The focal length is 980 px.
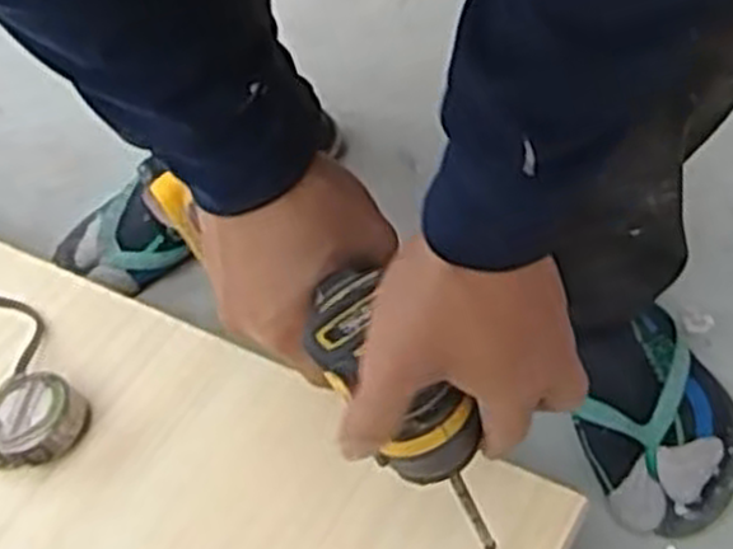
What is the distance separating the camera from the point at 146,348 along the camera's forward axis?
30.35 inches

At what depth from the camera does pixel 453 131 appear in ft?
1.202

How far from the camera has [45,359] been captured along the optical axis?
0.787 m

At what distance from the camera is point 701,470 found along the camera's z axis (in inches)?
26.09

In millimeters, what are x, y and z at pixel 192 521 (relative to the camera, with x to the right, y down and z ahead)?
(-103, 157, 677)

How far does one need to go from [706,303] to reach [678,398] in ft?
0.386

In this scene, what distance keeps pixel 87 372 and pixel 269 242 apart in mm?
343

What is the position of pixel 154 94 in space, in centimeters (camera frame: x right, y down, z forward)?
(-8.1, -7.3, 41.5)

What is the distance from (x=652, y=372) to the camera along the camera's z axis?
0.693 metres

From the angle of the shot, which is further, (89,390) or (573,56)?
(89,390)

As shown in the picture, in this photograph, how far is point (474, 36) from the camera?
349 millimetres

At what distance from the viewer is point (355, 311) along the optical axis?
1.454 ft

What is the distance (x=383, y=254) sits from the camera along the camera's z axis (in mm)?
491

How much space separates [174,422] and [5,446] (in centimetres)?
10.3

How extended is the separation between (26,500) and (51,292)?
0.172 metres

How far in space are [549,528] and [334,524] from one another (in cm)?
13.4

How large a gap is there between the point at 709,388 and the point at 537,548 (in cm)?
19.2

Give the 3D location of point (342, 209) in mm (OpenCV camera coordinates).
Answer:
(-8, -32, 477)

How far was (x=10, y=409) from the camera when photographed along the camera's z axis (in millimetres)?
724
